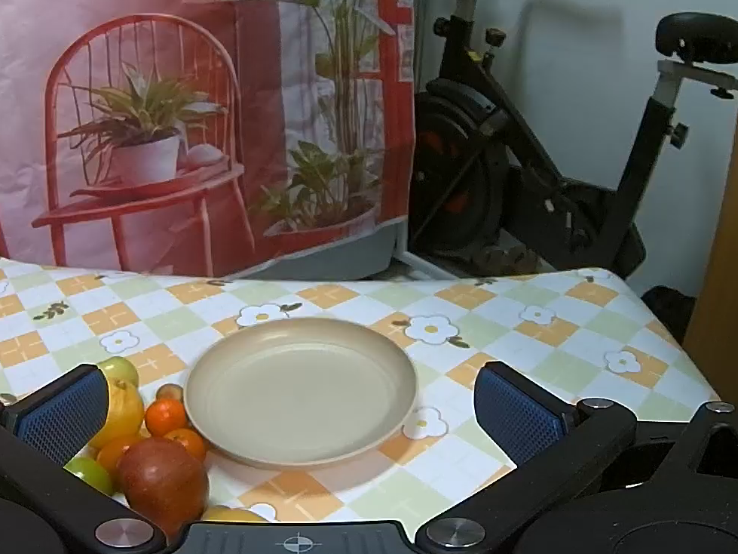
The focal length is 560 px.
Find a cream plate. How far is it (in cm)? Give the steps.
Location: (298, 391)
Edge pixels: (185, 392), (416, 392)
Size in pixels = 416 - 185 = 231 px
Actual size ≈ 20.2 cm
Distance from the camera = focal length · actual size / size in pixels = 560 · 20.2 / 231 = 49.0 cm
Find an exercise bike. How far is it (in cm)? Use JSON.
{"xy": [487, 176], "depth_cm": 144.8}
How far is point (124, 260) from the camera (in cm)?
117.7
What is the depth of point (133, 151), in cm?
111.2
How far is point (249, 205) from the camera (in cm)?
131.3
